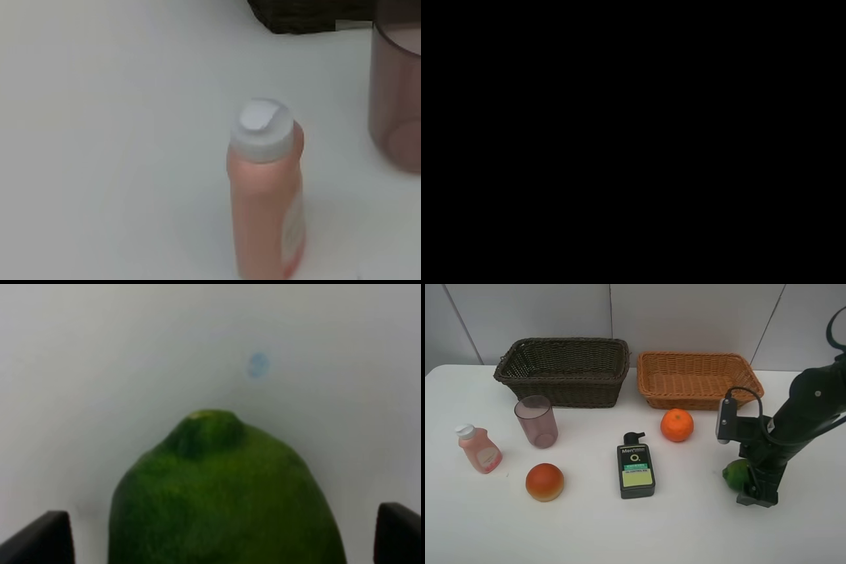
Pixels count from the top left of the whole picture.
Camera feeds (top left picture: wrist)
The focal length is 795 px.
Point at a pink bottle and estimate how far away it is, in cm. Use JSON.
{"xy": [267, 197], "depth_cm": 35.1}
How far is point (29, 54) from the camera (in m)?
0.512
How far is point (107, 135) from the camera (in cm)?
47.7
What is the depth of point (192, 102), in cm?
49.5
